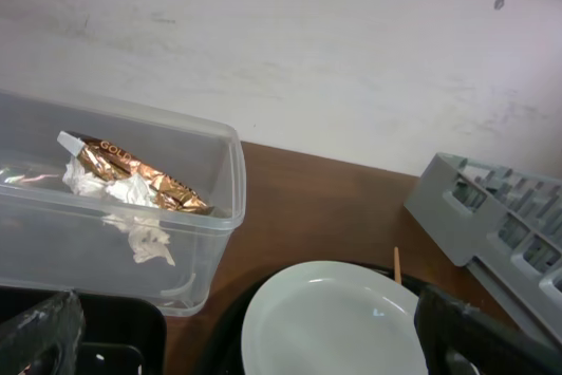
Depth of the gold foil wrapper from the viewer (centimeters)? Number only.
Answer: 35
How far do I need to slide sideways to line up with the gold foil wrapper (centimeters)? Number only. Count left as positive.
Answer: 14
